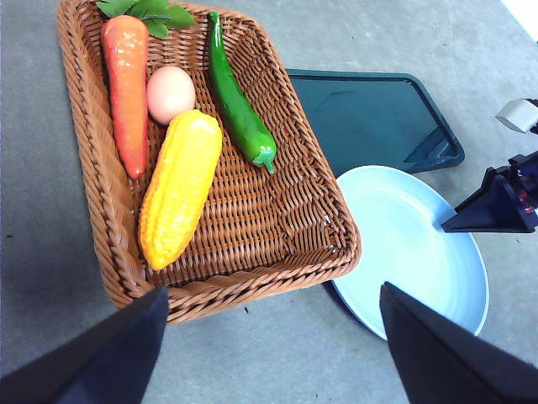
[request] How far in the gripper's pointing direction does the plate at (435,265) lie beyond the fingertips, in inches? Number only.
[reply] 11
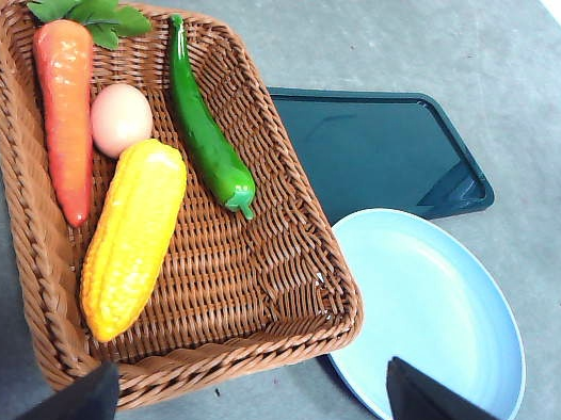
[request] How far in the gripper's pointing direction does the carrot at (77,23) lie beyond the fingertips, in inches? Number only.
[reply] 10
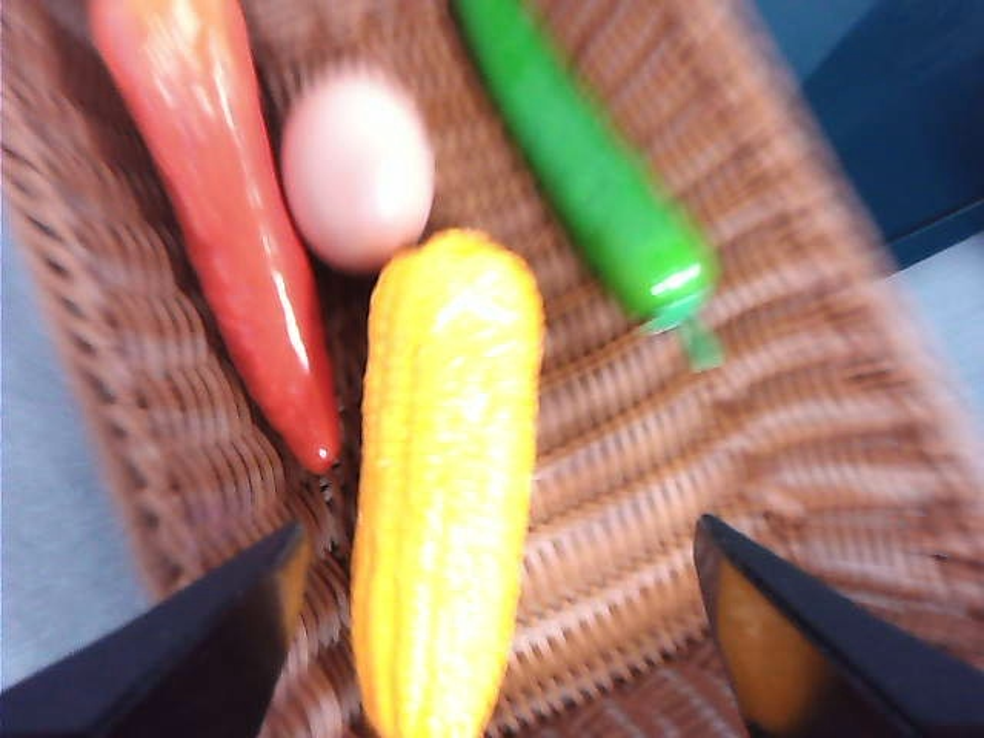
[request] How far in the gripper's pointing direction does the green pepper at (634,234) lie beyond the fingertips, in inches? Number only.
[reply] 4
